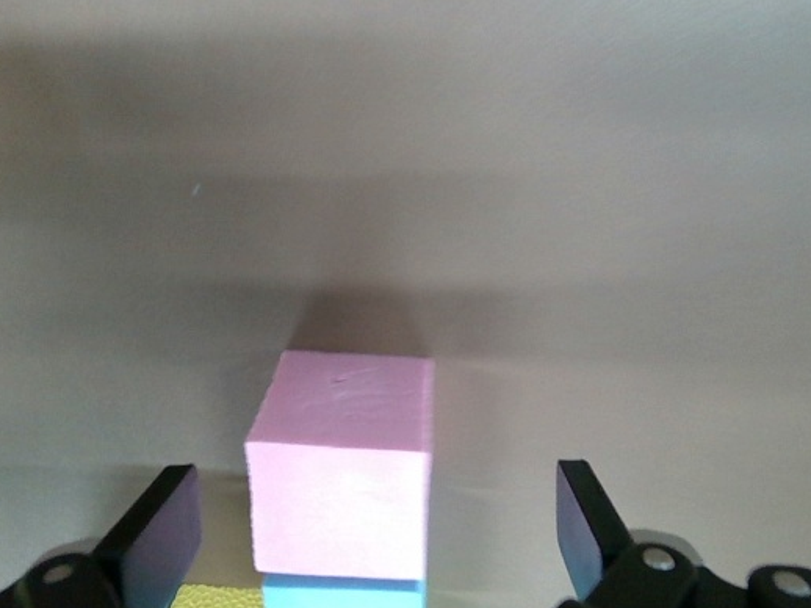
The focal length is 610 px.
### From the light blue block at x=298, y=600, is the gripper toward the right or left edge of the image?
right

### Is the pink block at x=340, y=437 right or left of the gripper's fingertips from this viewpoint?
left

